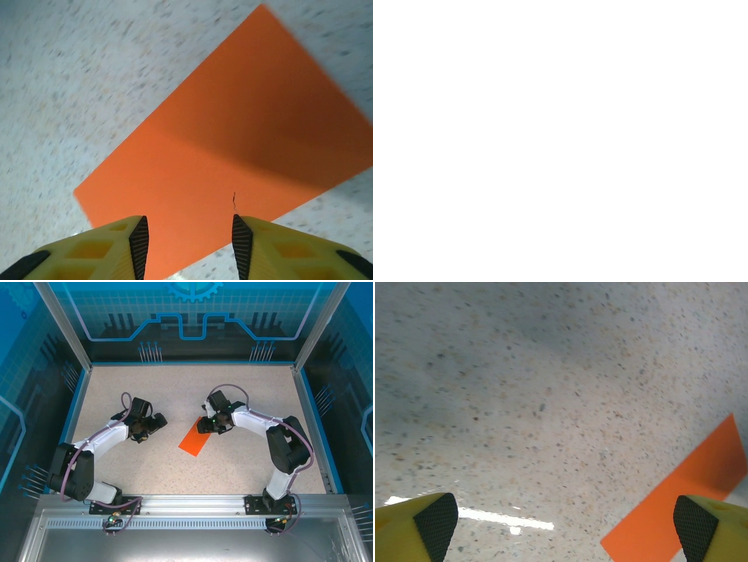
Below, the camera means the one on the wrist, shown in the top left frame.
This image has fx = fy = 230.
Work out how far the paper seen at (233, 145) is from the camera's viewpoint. Roughly 13.1 centimetres.
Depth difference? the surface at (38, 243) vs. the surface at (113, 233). Roughly 14.6 centimetres.
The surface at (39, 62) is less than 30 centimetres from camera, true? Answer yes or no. Yes.
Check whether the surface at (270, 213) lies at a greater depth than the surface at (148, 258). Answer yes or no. No.
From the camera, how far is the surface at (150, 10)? Roughly 13.9 centimetres.
